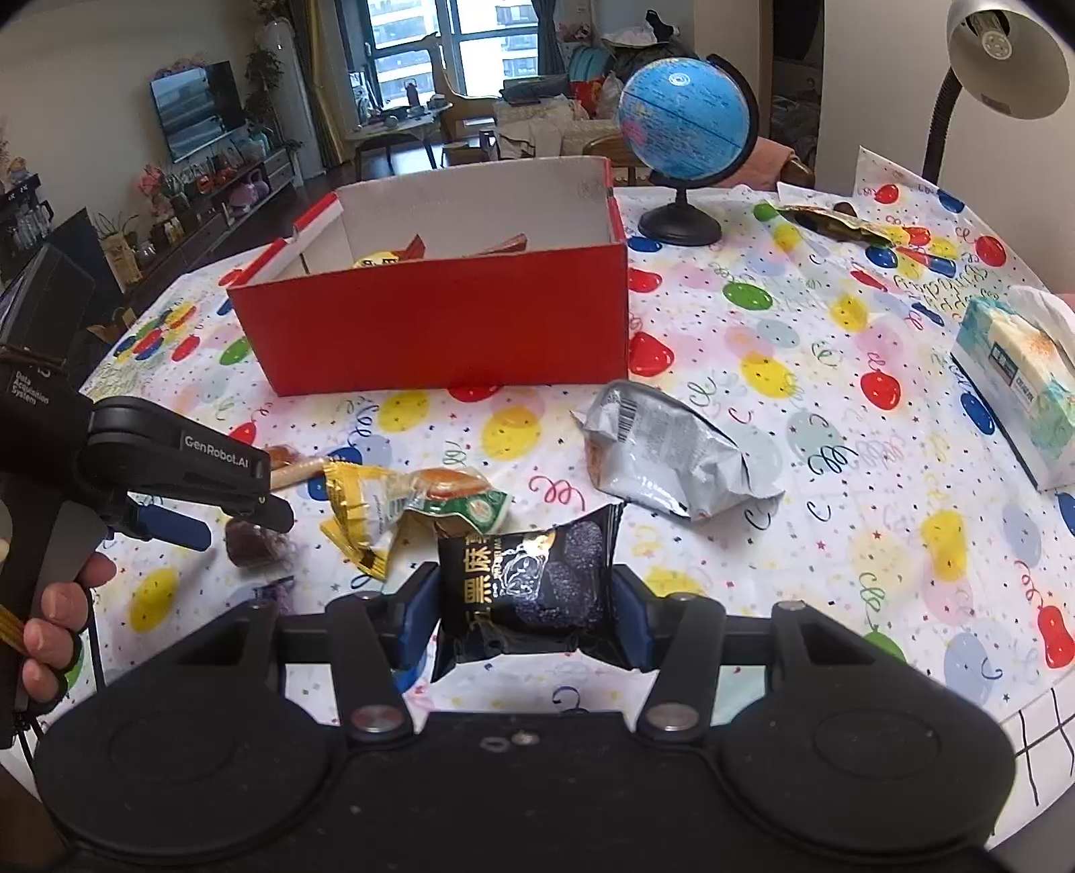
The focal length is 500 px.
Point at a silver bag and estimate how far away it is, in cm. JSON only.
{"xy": [671, 456], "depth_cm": 26.6}
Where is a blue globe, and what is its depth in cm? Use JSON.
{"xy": [682, 133], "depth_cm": 38.1}
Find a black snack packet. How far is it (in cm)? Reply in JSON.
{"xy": [527, 585], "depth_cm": 12.7}
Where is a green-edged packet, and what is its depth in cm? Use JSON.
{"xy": [456, 497], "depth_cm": 24.8}
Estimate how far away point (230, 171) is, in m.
2.797
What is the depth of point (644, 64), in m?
1.545
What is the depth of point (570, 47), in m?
3.340
